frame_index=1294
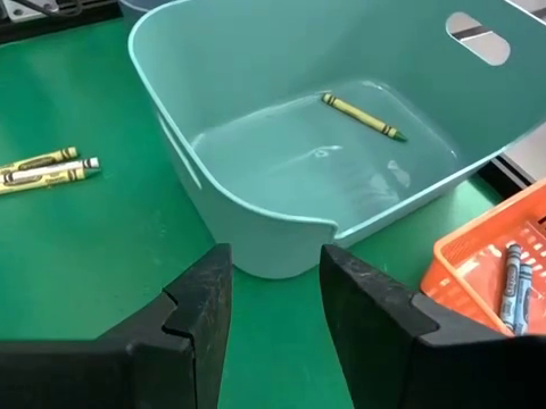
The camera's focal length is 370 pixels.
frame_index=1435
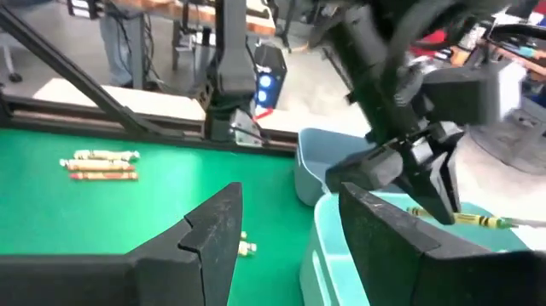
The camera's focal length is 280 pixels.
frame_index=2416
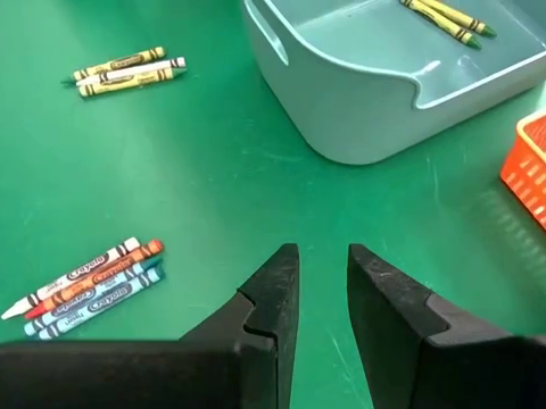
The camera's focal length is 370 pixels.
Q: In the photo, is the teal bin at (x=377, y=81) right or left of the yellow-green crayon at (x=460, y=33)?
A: Left.
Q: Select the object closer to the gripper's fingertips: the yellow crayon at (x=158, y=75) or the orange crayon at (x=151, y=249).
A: The orange crayon.
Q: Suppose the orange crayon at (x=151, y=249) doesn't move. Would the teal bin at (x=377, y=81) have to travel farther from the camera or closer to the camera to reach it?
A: Farther.
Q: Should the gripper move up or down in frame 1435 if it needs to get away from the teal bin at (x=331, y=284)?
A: Up.
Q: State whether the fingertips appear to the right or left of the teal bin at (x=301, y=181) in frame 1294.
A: Left.
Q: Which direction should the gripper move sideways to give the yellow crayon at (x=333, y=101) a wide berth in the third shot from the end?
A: Left.
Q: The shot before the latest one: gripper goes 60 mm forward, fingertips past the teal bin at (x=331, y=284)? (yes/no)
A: No.
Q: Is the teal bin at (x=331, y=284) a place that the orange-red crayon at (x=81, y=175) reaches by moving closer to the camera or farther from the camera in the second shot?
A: Closer.
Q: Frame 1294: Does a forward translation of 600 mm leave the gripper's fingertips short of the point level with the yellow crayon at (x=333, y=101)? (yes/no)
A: No.
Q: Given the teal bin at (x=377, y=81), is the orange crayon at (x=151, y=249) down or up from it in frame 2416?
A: Down.
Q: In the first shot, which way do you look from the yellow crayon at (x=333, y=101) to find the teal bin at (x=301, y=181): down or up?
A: Down.
